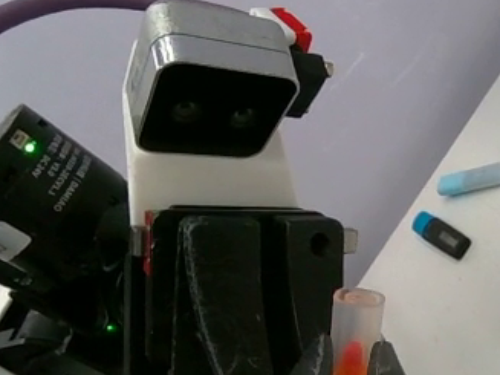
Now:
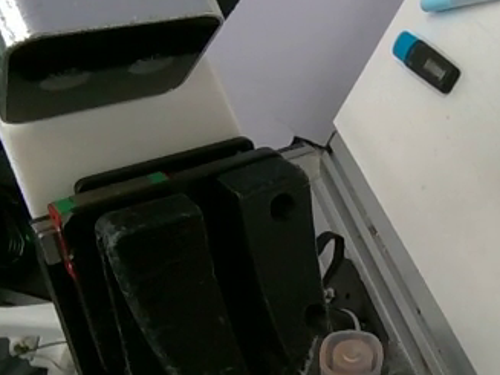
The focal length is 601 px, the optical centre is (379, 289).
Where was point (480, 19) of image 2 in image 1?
[488, 199]
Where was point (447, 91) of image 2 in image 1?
[459, 257]
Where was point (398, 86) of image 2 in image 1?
[416, 255]
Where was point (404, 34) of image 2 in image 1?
[422, 213]
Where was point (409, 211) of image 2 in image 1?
[423, 362]
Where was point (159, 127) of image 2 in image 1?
[237, 200]
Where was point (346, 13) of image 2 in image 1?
[373, 197]
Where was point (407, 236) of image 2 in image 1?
out of view
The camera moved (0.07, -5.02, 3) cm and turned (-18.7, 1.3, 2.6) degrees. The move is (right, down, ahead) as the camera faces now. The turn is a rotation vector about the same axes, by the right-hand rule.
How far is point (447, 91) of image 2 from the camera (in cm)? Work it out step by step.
Match in image 1: (459, 257)
Lens distortion: small
Without the rotation = (459, 257) rotated by (18.7, -1.3, -2.6) degrees = (444, 46)
Parallax in y = 46 − 91 = -45 px
Pixels from centre = 46 − 289 = -243 px
Depth = (focal length × move down − pixels from centre × move ahead) ÷ parallax = (601 × (-5.02) − (-243) × 3) ÷ (-45) = (-3017.02 − (-729)) ÷ (-45) = -2288.02 ÷ (-45) = 50.8 cm
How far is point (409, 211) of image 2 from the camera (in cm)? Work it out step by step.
Match in image 1: (423, 362)
Lens distortion: small
Without the rotation = (423, 362) rotated by (18.7, -1.3, -2.6) degrees = (409, 162)
Parallax in y = 162 − 211 = -49 px
Pixels from centre = 162 − 289 = -127 px
Depth = (focal length × move down − pixels from centre × move ahead) ÷ parallax = (601 × (-5.02) − (-127) × 3) ÷ (-49) = (-3017.02 − (-381)) ÷ (-49) = -2636.02 ÷ (-49) = 53.8 cm
